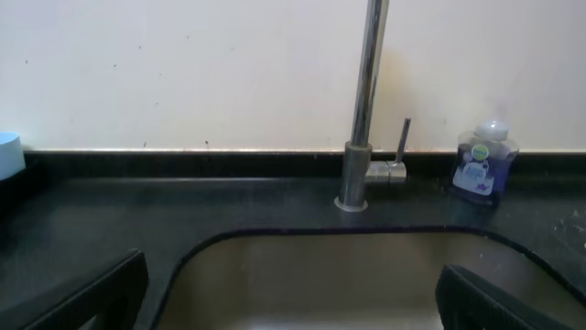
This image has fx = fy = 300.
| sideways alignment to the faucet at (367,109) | 2.7 inches to the right. |
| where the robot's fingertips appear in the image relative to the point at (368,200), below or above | Below. |
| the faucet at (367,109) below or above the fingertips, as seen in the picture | Above. |
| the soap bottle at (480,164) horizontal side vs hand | Right. |
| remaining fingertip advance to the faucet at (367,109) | 10.1 inches. |
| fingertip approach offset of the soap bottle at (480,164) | 10.8 inches. |
